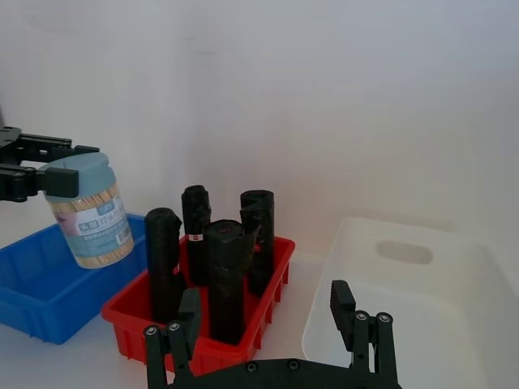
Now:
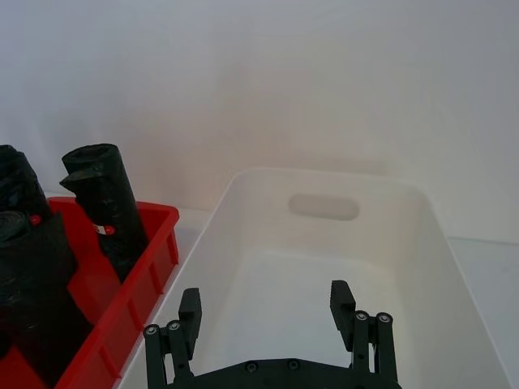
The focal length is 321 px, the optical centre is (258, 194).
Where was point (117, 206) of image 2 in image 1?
[266, 232]
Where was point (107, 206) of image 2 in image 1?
[260, 231]
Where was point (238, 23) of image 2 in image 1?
[350, 120]
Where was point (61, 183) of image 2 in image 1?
[240, 211]
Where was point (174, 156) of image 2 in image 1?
[284, 206]
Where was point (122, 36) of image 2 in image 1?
[266, 122]
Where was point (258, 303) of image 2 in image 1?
hidden
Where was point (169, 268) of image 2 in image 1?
[283, 286]
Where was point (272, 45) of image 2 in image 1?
[373, 136]
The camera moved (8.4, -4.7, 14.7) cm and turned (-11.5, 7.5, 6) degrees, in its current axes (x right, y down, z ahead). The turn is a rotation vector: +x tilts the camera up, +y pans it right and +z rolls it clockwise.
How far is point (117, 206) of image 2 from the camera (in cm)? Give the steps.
In image 1: (266, 232)
Lens distortion: small
With the camera's turn undone = (266, 232) rotated by (11.5, -7.5, -6) degrees = (224, 169)
Parallax in x = 224 - 117 = 107 px
Pixels from centre = 224 - 258 = -34 px
Depth = (focal length · move right - pixels from centre · move ahead) / parallax = (321 · 8.4 - (-34) · 14.7) / 107 = (2696.4 - (-499.8)) / 107 = 3196.2 / 107 = 29.9 cm
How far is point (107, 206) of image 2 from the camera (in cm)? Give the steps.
In image 1: (260, 231)
Lens distortion: small
With the camera's turn undone = (260, 231) rotated by (11.5, -7.5, -6) degrees = (218, 168)
Parallax in x = 218 - 107 = 111 px
Pixels from centre = 218 - 258 = -40 px
Depth = (focal length · move right - pixels from centre · move ahead) / parallax = (321 · 8.4 - (-40) · 14.7) / 111 = (2696.4 - (-588)) / 111 = 3284.4 / 111 = 29.6 cm
